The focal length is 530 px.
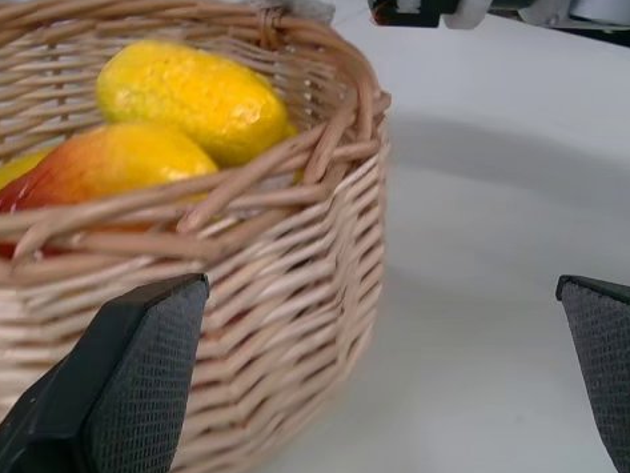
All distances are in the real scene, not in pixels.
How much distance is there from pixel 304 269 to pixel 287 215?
19 millimetres

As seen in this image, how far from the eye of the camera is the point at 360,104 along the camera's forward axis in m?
0.15

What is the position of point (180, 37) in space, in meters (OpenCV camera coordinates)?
(-0.062, -0.092, 0.247)

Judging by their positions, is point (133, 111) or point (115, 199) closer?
point (115, 199)

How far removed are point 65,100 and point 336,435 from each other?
196 mm

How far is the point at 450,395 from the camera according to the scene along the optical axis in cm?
19.9

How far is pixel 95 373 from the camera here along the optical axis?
0.216 feet

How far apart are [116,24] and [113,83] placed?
6.1cm

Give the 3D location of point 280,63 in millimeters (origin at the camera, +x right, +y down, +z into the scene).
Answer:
(-15, -75, 230)

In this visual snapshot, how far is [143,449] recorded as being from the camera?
7.3cm

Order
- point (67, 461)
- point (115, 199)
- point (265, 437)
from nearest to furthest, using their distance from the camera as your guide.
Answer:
1. point (67, 461)
2. point (115, 199)
3. point (265, 437)

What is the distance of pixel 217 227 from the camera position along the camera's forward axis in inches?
4.51

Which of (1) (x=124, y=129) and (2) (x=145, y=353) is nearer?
(2) (x=145, y=353)

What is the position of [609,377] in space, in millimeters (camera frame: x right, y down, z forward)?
(49, 23, 84)

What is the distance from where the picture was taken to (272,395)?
0.16 m

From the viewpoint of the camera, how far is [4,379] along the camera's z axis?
12.2 cm

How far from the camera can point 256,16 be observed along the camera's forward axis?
227 millimetres

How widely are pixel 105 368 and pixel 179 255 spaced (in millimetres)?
45

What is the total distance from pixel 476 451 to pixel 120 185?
150mm

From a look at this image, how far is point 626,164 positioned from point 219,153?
0.31 metres

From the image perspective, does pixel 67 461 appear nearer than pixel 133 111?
Yes

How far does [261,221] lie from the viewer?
0.12 m

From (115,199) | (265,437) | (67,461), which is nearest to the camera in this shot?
(67,461)
